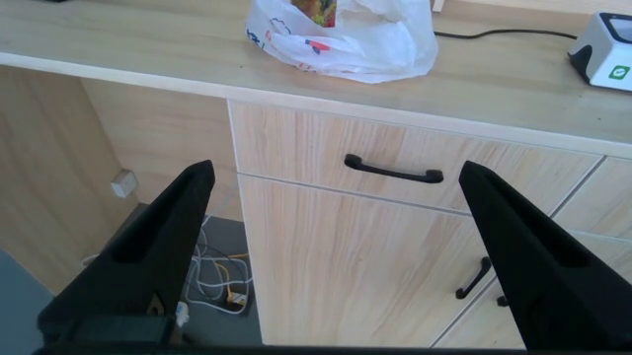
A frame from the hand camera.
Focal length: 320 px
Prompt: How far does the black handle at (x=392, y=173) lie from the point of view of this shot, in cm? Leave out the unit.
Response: 41.9

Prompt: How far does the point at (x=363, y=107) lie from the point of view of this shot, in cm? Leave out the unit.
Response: 38.1

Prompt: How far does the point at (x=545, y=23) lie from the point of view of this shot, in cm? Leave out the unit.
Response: 64.1

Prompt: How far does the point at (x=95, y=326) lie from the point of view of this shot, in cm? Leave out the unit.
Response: 6.2

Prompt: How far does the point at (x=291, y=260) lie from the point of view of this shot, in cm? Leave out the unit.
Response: 64.1

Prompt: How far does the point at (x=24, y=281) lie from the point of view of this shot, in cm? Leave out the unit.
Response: 118.1

